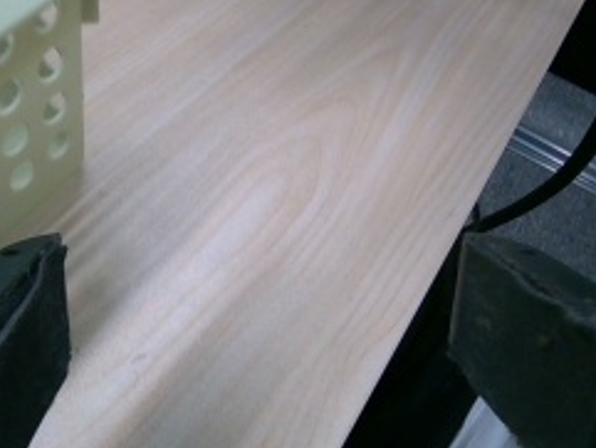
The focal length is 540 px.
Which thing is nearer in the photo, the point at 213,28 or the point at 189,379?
the point at 189,379

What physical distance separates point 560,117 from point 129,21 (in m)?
1.510

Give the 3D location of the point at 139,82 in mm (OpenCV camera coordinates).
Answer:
(-64, -57, 209)

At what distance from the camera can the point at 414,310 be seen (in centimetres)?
18.3

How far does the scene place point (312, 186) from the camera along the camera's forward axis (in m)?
0.202

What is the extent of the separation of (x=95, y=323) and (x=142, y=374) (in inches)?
0.82

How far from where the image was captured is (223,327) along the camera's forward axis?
0.525ft

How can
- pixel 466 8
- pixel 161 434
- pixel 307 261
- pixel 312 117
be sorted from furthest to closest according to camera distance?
pixel 466 8 > pixel 312 117 > pixel 307 261 > pixel 161 434

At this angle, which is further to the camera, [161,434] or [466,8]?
[466,8]

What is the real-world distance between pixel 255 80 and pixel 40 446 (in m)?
0.161

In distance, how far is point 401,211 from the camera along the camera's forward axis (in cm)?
20.6

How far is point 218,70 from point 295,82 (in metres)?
0.033

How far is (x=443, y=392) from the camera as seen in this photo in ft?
0.840

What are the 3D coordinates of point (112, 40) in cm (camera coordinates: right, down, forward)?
(-7.9, -7.8, 21.9)

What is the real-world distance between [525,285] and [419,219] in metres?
0.125

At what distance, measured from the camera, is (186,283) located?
0.165 metres

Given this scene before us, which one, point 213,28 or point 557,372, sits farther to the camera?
point 213,28

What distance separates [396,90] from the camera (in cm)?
24.7

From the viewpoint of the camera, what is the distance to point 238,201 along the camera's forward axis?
0.618 ft

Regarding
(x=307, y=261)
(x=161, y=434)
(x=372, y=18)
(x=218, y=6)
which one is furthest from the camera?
(x=372, y=18)

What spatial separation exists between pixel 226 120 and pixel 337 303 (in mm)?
85

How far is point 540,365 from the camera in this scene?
0.260ft

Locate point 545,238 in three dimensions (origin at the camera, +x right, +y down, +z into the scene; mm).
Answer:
(510, 31, 1210)
